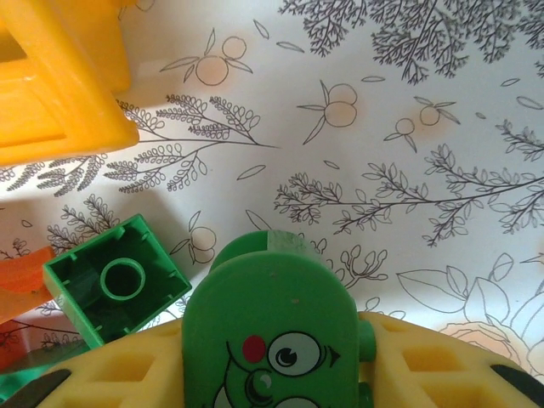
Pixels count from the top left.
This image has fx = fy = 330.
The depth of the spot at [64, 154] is 9.1 centimeters.
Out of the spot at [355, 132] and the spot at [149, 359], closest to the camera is the spot at [149, 359].
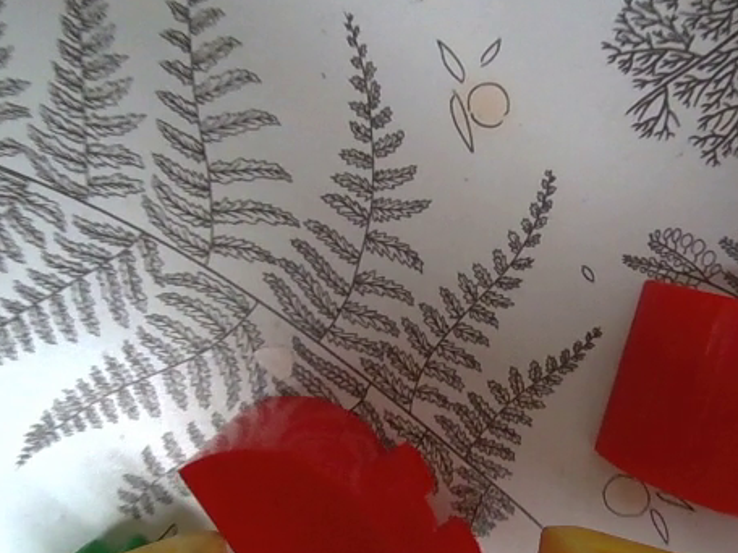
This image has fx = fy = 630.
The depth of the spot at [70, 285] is 11.7 centimeters.
